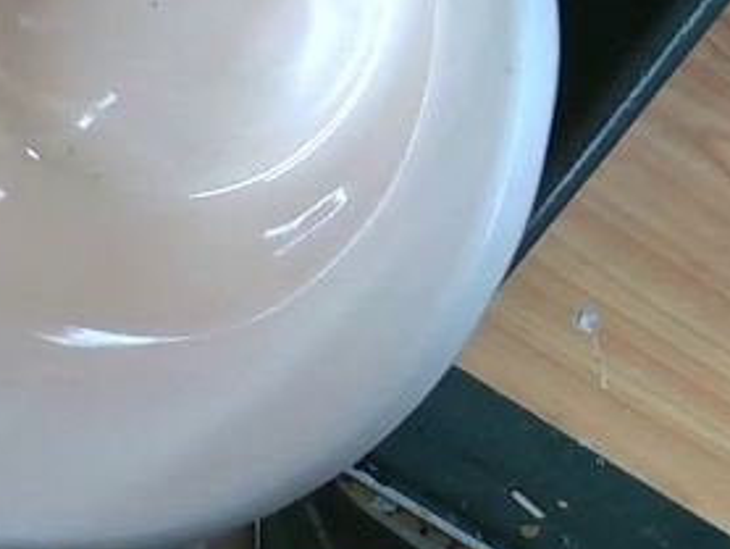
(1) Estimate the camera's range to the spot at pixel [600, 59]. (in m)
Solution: 0.145 m.
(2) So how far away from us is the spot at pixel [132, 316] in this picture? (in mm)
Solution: 120 mm.
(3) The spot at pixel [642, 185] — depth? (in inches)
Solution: 6.7 in.
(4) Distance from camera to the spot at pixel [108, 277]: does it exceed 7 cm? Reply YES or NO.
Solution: YES.
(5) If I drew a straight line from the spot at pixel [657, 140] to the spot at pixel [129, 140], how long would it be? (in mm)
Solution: 83 mm.
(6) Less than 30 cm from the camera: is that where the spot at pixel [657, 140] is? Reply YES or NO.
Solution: YES.
